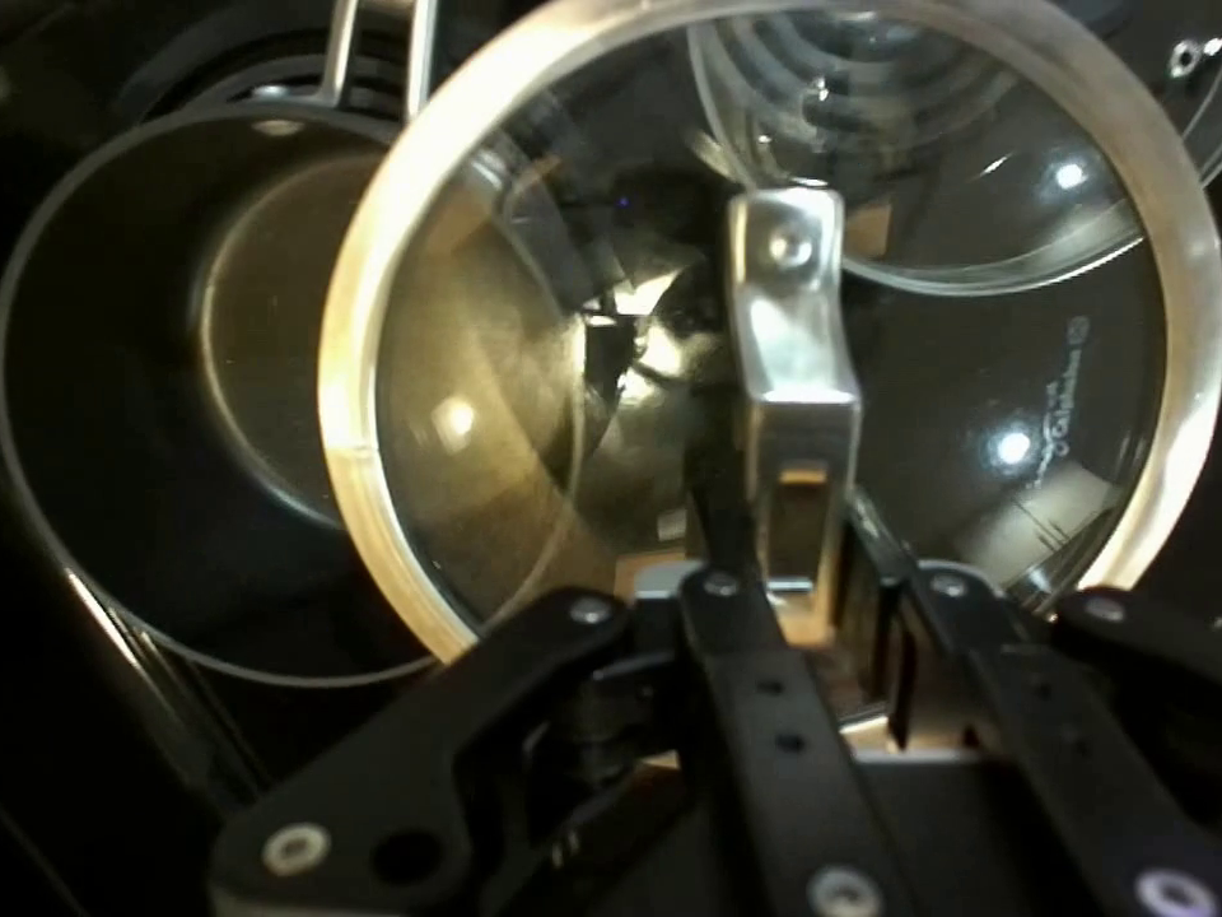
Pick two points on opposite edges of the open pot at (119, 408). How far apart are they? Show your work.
True span ≈ 16.6 cm
Opposite edges: (186, 111), (217, 667)
Apparent span = √((217 − 186)² + (667 − 111)²) = 557 px
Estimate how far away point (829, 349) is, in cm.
15.5
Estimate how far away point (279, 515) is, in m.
0.38
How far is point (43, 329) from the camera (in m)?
0.27
